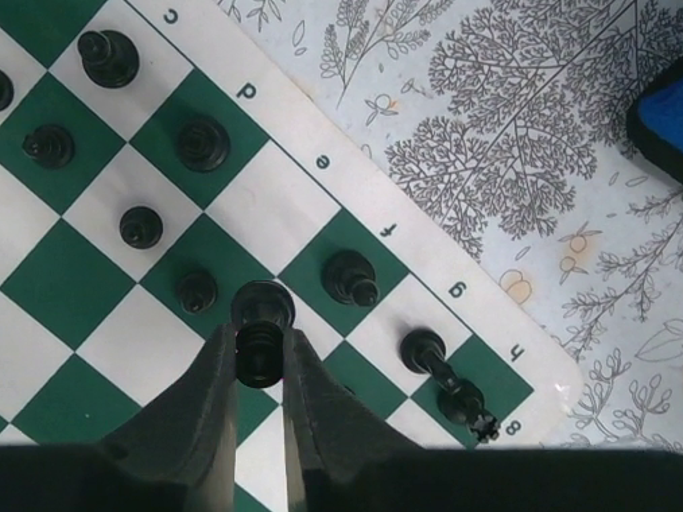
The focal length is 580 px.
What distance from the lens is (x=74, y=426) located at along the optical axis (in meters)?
0.22

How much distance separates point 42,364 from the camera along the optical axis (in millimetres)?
210

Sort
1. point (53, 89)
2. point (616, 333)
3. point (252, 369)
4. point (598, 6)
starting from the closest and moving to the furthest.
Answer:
point (252, 369) < point (53, 89) < point (598, 6) < point (616, 333)

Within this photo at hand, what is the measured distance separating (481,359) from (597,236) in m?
0.07

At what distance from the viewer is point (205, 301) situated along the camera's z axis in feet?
0.70

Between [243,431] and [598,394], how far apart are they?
15.1 centimetres

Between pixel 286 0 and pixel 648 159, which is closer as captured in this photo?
pixel 286 0

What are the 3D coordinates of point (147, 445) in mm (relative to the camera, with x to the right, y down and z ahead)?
(-25, 24, 71)

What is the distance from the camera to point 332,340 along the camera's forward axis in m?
0.23

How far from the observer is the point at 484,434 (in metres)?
0.22

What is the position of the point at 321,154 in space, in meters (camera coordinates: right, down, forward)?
(-0.008, -0.038, 0.218)

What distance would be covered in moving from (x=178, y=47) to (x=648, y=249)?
201 millimetres

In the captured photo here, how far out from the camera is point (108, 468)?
0.03m

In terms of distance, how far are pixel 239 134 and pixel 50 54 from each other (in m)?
0.07

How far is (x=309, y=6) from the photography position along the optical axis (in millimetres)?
209

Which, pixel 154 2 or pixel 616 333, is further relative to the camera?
pixel 616 333

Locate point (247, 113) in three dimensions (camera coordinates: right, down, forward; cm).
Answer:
(-3.5, -5.2, 21.0)

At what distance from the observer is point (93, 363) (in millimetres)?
213

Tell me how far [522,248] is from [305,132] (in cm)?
9.8

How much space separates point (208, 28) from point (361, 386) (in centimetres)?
14.8

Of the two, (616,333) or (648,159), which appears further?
(616,333)

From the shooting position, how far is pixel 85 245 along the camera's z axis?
20.6cm

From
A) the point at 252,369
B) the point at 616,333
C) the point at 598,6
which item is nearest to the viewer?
the point at 252,369
